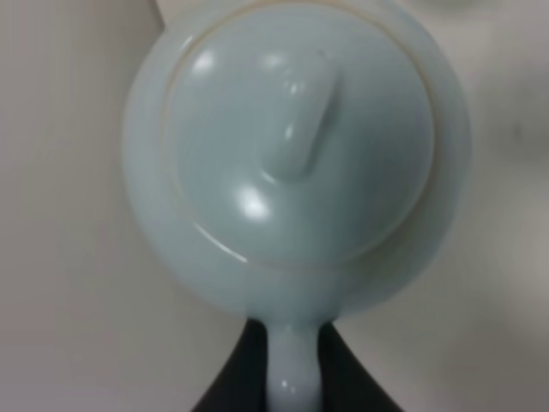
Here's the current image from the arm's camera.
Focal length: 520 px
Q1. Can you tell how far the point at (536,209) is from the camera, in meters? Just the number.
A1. 0.189

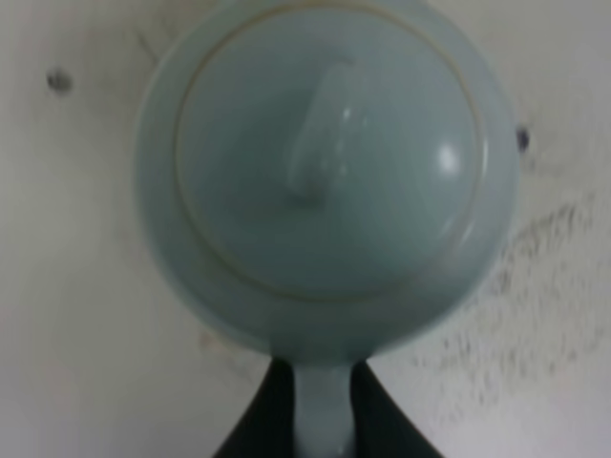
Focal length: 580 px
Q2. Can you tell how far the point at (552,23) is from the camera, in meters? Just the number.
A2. 0.227

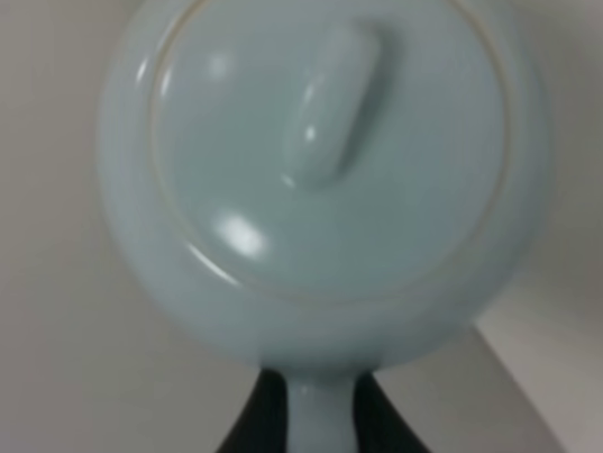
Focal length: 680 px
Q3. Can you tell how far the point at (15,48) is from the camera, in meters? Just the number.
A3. 0.310

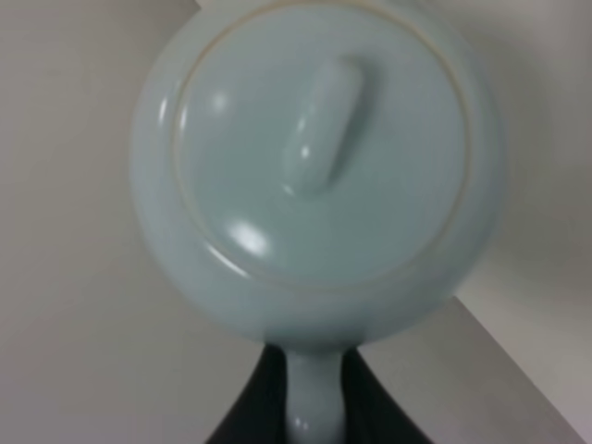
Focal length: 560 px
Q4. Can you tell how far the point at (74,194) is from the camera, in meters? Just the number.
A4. 0.315

